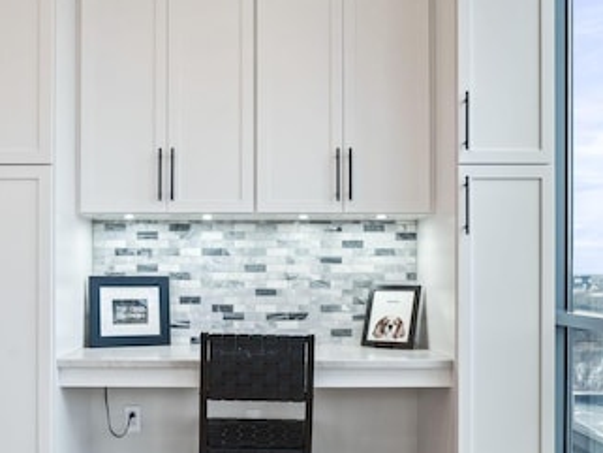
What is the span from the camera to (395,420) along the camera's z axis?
11.3 ft

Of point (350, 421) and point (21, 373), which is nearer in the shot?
point (21, 373)

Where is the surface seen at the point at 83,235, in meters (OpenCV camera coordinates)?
(-0.95, 0.04, 3.21)

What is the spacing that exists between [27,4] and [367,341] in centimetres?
195

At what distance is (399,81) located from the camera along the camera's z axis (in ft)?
10.4

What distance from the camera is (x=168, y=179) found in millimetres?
3080

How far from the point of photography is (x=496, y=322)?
2.85 meters

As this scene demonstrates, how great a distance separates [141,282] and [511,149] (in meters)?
1.64

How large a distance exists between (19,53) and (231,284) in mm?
1326

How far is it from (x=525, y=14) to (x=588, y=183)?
69cm

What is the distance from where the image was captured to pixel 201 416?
9.11 feet

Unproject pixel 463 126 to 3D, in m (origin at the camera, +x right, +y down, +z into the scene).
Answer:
(0.60, -0.37, 2.87)

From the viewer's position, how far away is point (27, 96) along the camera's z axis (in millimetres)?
2776

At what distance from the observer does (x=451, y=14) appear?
9.69ft

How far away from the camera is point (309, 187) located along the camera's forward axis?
314cm

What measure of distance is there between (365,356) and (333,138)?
0.91 meters

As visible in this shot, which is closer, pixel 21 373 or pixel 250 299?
pixel 21 373

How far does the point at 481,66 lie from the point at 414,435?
166 cm

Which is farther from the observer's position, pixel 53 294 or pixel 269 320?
pixel 269 320

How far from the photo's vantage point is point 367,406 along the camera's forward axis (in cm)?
343

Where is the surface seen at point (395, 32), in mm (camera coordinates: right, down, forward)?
(385, -800, 3195)
